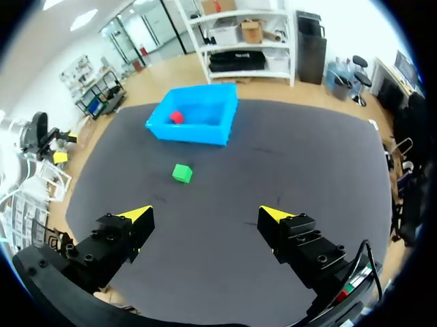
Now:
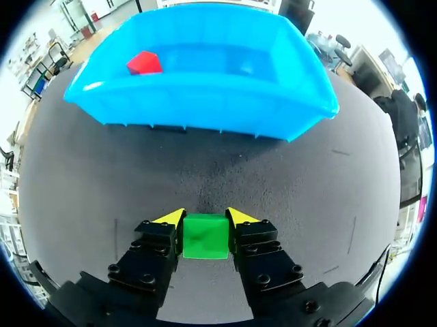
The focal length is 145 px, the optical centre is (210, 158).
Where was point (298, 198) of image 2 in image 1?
[226, 169]
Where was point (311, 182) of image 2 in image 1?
[235, 163]
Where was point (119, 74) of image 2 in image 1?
[166, 119]
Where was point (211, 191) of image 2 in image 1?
[192, 163]
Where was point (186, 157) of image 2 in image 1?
[187, 152]
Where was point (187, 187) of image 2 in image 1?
[185, 161]
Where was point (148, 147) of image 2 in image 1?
[175, 148]
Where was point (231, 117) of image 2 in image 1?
[199, 137]
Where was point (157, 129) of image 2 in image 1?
[179, 142]
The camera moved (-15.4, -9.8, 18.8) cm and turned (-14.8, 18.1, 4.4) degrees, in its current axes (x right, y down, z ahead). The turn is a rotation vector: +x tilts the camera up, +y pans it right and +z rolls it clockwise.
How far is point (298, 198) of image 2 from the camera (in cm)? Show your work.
In image 1: (226, 169)
Lens distortion: too large to triangulate
Estimated depth: about 12.0 cm
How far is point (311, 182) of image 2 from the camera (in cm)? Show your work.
In image 1: (235, 163)
Lens distortion: too large to triangulate
Estimated depth: about 12.4 cm
